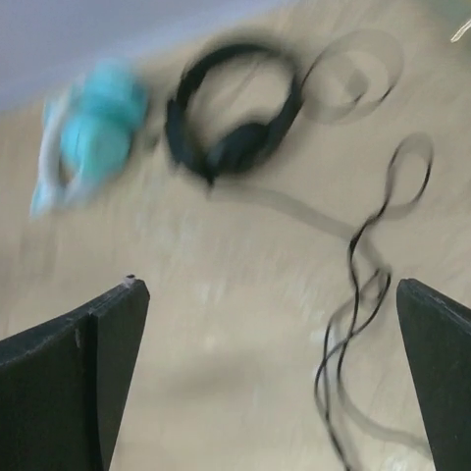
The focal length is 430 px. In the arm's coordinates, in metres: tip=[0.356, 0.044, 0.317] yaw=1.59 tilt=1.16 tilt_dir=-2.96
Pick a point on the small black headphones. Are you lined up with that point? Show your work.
Small black headphones: at (245, 147)
Spot straight below the gripper: (383, 324)
Offset right in the image ≈ -0.124 m
Offset up in the image ≈ 0.183 m
Image right, in the arm's axes = (cos(yaw), sin(yaw)) = (cos(1.59), sin(1.59)) = (-0.019, 1.000)
Image up, in the arm's axes = (-sin(yaw), cos(yaw)) = (-1.000, -0.019)
Move = offset right * image right + offset up * image up = -0.124 * (-0.019, 1.000) + 0.183 * (-1.000, -0.019) = (-0.181, -0.127) m
Target = tip + move = (0.356, 0.044) + (-0.181, -0.127) = (0.175, -0.083) m
Distance to move = sqrt((-0.181)^2 + (-0.127)^2) = 0.221 m
Lined up (within 0.02 m)? 0.221 >= 0.02, so no
